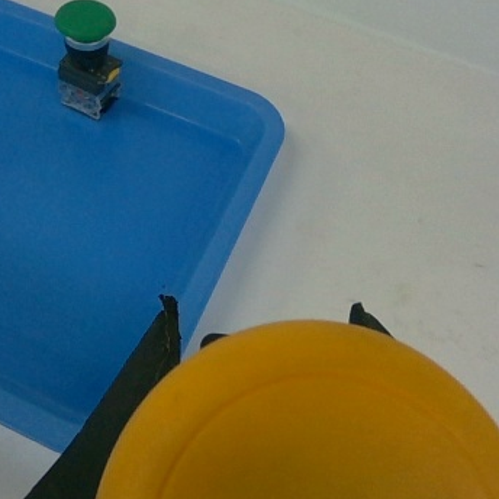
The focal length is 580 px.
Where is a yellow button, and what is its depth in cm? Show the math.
Pixel: (318, 432)
Edges: (125, 427), (498, 427)
Span in pixels = 498 - 125 = 373 px
Actual span ~ 4.6 cm
Distance from the camera = focal length * actual span / span in pixels = 580 * 4.6 / 373 = 7.2 cm
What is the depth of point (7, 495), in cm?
26.6
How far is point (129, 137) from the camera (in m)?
0.41
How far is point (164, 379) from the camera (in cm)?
7.2
